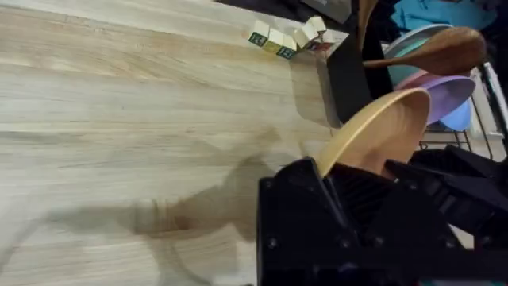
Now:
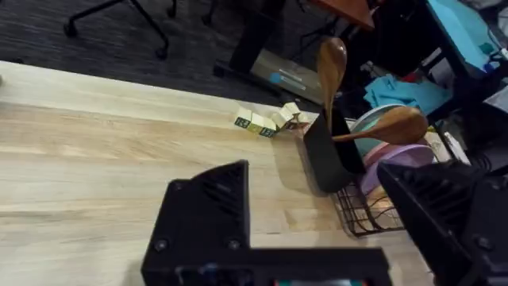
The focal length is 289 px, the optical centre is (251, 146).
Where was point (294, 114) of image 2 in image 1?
[319, 32]
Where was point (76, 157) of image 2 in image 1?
[67, 72]
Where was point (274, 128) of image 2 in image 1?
[294, 48]
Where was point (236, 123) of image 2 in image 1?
[250, 40]
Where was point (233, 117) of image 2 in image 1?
[248, 32]
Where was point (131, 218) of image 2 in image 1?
[134, 144]
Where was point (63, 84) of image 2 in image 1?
out of view
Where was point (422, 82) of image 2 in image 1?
[461, 1]
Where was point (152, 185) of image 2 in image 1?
[155, 108]
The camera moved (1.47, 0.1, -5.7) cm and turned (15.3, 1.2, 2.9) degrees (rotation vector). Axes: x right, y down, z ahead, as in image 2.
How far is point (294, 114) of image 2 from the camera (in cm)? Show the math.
In image 1: (319, 32)
Lens distortion: small
Corrected for the turn = (319, 32) rotated by (-15.3, -1.2, -2.9) degrees = (305, 112)
Disparity in x = 305 − 294 = 11 px
Pixels from centre = 305 − 251 = 54 px
Depth = (focal length × move right − pixels from centre × move ahead) / disparity = (289 × 1.47 − 54 × (-5.7)) / 11 = (424.83 − (-307.8)) / 11 = 732.63 / 11 = 66.6 cm
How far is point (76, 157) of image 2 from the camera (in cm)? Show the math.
In image 1: (67, 72)
Lens distortion: small
Corrected for the turn = (67, 72) rotated by (-15.3, -1.2, -2.9) degrees = (62, 160)
Disparity in x = 62 − 76 = -14 px
Pixels from centre = 62 − 251 = -189 px
Depth = (focal length × move right − pixels from centre × move ahead) / disparity = (289 × 1.47 − (-189) × (-5.7)) / (-14) = (424.83 − 1077.3) / (-14) = -652.47 / (-14) = 46.6 cm
